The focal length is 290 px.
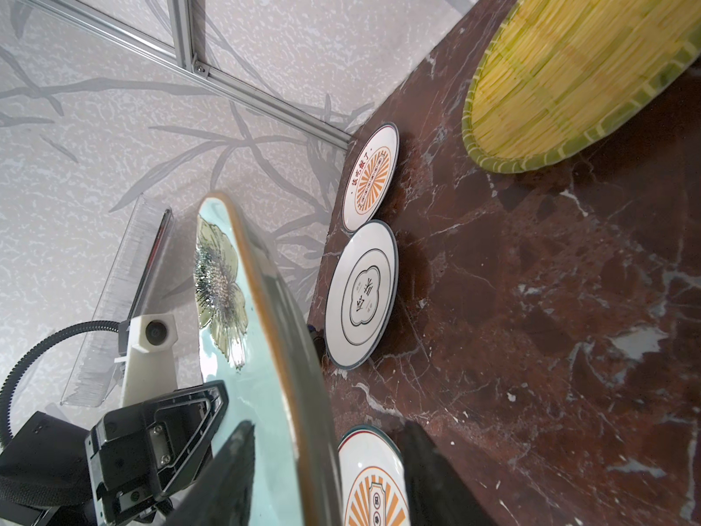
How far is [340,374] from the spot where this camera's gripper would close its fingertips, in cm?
36.9

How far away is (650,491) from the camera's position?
0.150 metres

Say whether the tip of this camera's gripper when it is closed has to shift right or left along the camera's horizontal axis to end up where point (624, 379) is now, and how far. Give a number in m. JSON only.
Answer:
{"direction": "right", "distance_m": 0.153}

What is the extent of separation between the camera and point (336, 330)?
46.6 cm

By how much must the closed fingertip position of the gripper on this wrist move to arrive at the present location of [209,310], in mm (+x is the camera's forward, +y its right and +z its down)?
(112, -92, -19)

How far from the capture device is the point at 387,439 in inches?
11.11

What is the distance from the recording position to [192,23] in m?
0.531

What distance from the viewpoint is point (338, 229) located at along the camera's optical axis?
625 mm

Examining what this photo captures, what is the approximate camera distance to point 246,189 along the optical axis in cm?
68.9

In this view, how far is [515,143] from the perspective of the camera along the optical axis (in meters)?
0.255

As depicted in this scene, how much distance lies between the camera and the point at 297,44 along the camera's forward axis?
548 mm

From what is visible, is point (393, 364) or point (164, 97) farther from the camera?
point (164, 97)

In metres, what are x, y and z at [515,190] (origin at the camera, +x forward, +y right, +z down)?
(0.261, 0.136, -0.056)

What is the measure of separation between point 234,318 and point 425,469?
0.125 metres

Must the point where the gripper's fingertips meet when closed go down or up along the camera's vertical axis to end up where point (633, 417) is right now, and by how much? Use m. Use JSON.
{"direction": "down", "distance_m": 0.022}

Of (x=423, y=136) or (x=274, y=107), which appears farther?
(x=274, y=107)

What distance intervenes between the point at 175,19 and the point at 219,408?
0.624 metres

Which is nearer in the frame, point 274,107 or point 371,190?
point 371,190

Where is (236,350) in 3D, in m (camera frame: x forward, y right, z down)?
(0.171, -0.068, 0.049)

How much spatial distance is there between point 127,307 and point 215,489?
559 millimetres

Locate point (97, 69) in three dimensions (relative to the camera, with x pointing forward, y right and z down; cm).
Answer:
(56.9, -52.2, -37.4)

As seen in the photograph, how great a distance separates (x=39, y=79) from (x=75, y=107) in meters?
0.073

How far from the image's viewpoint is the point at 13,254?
1.634ft

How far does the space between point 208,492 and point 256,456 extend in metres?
0.045

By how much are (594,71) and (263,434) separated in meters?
0.293

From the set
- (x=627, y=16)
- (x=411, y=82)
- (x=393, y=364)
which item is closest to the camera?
(x=627, y=16)

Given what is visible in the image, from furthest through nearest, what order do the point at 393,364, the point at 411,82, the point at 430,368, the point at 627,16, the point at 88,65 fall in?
the point at 88,65
the point at 411,82
the point at 393,364
the point at 430,368
the point at 627,16
